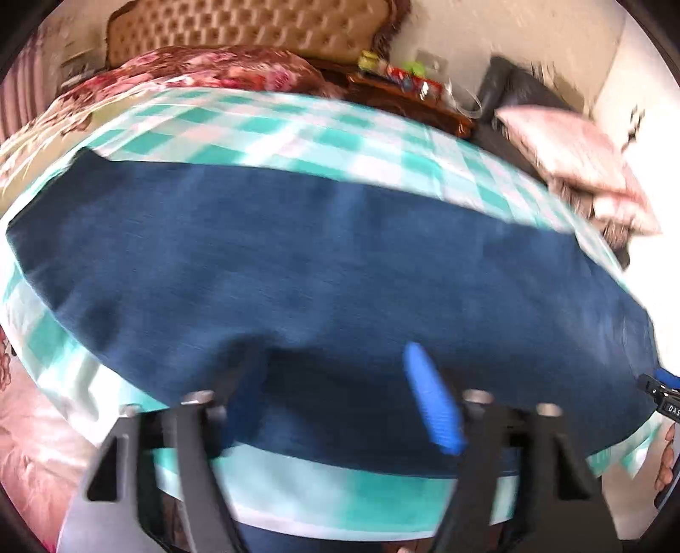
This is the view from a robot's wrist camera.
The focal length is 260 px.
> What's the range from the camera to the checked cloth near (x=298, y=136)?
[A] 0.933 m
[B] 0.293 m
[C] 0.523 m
[B]
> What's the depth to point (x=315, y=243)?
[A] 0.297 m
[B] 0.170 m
[B]
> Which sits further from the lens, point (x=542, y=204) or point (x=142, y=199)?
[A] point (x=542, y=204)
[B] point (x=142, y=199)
[A]
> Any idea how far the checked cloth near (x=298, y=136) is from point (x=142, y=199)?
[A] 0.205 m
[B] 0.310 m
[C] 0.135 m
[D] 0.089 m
[A]
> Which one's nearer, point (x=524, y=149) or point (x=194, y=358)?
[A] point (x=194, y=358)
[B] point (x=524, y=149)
[A]
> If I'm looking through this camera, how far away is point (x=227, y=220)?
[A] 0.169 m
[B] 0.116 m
[A]
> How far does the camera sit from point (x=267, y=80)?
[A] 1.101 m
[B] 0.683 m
[B]
